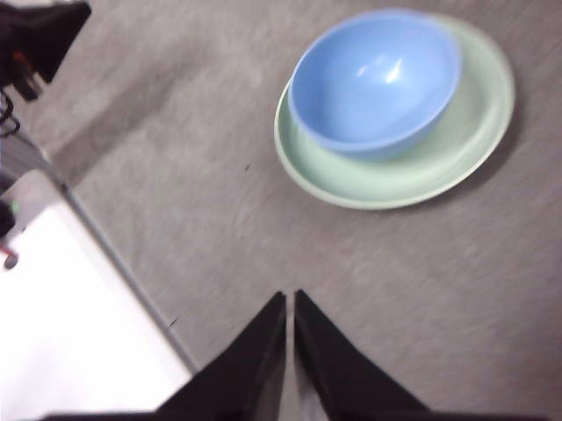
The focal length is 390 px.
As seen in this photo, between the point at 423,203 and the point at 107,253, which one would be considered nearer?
the point at 423,203

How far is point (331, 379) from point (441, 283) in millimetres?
244

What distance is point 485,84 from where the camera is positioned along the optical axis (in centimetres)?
34.3

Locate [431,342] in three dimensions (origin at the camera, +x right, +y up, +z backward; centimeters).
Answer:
(10.1, -9.4, -28.0)

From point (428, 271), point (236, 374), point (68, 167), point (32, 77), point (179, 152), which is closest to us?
point (236, 374)

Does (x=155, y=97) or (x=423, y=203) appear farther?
(x=155, y=97)

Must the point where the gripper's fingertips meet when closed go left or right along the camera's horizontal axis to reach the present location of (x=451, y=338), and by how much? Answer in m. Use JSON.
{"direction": "right", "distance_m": 0.113}

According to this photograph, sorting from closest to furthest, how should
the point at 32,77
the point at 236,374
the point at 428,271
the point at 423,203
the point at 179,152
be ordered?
the point at 236,374, the point at 428,271, the point at 423,203, the point at 32,77, the point at 179,152

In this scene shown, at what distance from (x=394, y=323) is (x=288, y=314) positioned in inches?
3.26

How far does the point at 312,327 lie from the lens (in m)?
0.096

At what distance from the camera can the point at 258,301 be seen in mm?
332

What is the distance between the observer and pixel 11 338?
1.285ft

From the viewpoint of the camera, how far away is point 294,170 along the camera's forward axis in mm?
352

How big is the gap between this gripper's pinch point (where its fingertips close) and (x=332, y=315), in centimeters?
19.6

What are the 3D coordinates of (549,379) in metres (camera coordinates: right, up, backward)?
(0.166, -0.108, -0.251)

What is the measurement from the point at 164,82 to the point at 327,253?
30.9cm

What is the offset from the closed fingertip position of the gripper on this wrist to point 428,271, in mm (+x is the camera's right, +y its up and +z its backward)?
(105, -18, -177)

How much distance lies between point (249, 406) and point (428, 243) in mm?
268

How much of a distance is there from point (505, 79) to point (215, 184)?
0.893ft

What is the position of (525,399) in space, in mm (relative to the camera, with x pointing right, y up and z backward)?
(150, -121, -250)

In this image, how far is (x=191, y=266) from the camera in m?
0.366

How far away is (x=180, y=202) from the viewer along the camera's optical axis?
402 mm

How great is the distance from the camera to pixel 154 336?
34.7 centimetres

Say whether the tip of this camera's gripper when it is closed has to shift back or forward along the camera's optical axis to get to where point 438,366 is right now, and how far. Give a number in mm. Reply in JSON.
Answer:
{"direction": "forward", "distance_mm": 150}

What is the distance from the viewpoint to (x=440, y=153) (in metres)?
0.327

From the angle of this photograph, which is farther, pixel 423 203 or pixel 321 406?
pixel 423 203

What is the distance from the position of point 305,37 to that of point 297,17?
3.5 centimetres
